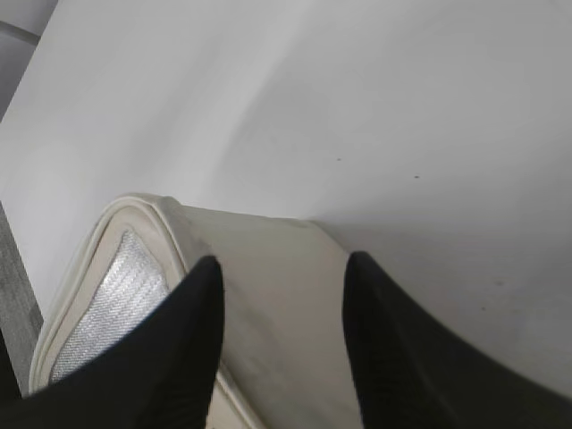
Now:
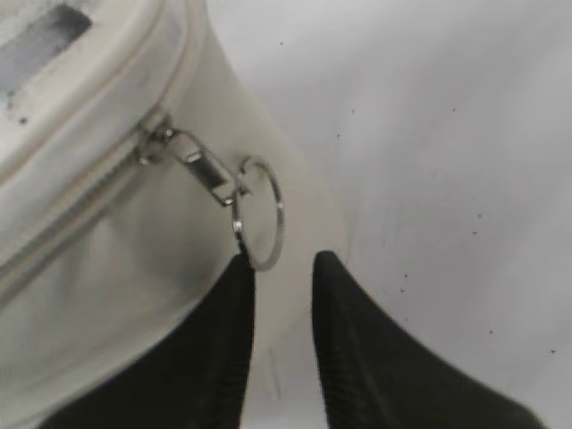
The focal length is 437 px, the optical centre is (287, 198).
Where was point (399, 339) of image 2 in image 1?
on the gripper
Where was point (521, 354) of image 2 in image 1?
out of view
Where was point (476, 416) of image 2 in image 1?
on the gripper
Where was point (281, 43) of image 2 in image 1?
[421, 183]
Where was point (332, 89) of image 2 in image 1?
[481, 256]
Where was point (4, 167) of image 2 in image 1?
out of view
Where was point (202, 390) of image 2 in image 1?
on the gripper
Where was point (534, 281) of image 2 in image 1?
out of view
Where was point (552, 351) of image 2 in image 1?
out of view
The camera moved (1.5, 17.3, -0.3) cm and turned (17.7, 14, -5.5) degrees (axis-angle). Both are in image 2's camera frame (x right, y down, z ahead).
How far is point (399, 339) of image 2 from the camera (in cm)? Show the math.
In image 1: it moves with the camera, so can't triangulate
Depth by eye: about 7.8 cm
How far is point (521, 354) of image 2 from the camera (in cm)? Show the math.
In image 1: out of view, so can't triangulate
Depth by eye: about 15.6 cm
